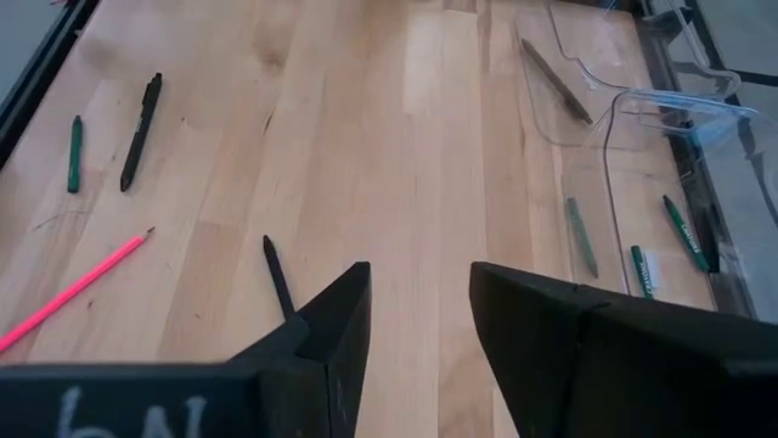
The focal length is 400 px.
- tool-frame planar end effector move to the black pen at <154, 85>: left 26.8 cm, up 4.0 cm
- wrist-cam gripper alignment to the pink pencil at <22, 329>: left 30.4 cm, down 13.7 cm
- left or right from the fingertips to the black pencil at <274, 265>: left
